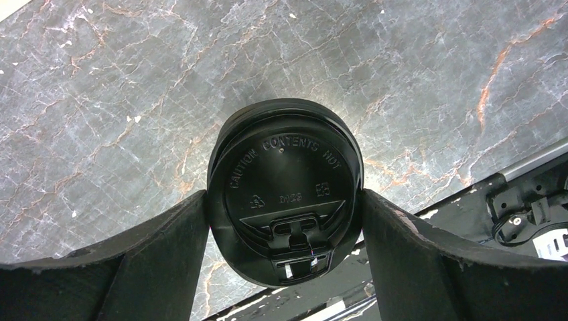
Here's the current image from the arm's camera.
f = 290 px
Depth to the spot at (284, 282), please. Answer in a sentence.

The range from the camera to the spot at (284, 282) is 14.1 centimetres.

Find the distance between the spot at (128, 283) and the camera. Answer in a sentence.

From the viewpoint of this photo, the spot at (128, 283) is 7.1 centimetres away.

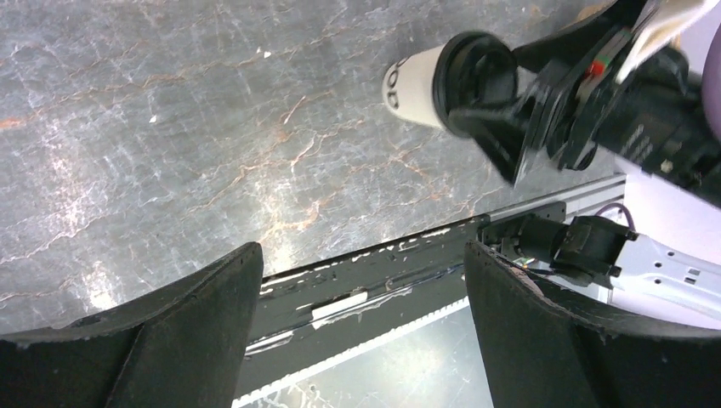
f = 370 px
Depth to the spot at (265, 322), please. Answer in a sentence.

The range from the camera to the spot at (265, 322) is 37.8 centimetres.

Find the distance between the spot at (119, 367) and the camera. Answer in a sentence.

From the viewpoint of this photo, the spot at (119, 367) is 6.3 centimetres away.

